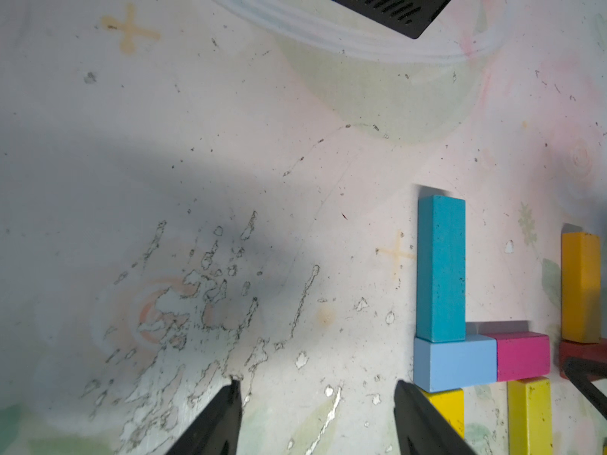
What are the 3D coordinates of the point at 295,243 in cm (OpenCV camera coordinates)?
(-0.4, 0.9, 14.8)

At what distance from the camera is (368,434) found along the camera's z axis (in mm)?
150

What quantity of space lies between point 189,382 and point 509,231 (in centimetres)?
24.5

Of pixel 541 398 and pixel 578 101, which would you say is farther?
pixel 578 101

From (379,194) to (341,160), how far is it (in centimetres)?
3.3

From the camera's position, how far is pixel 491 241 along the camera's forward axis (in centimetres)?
19.1

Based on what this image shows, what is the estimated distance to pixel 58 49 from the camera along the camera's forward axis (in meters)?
0.125

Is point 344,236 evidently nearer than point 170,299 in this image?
No

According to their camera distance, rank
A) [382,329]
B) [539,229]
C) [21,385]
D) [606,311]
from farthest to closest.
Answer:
[606,311]
[539,229]
[382,329]
[21,385]

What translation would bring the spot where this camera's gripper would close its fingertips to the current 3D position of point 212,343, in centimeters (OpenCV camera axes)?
(-5.2, 0.2, 3.9)

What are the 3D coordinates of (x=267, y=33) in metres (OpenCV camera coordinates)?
(-0.020, -0.104, 0.153)

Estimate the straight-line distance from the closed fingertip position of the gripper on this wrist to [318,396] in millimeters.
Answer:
63

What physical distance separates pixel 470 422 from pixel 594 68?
346 millimetres

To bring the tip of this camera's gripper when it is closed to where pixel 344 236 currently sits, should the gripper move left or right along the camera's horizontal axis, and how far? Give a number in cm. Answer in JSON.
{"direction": "right", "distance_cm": 1.9}

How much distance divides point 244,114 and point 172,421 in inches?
5.92

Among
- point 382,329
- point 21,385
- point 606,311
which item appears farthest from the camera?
point 606,311

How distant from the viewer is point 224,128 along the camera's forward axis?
14.2 centimetres

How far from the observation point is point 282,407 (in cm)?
13.8

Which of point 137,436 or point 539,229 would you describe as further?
point 539,229

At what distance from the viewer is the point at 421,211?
0.169 m

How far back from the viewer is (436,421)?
67 millimetres

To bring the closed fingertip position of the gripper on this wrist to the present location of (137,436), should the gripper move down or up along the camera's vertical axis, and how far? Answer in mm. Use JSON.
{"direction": "down", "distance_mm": 37}

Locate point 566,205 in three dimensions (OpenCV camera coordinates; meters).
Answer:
(0.244, -0.019, 0.221)

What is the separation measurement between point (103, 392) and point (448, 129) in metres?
0.252

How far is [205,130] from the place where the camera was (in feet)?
0.457

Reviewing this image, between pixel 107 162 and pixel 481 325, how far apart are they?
0.253m

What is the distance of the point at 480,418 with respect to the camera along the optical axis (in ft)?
0.575
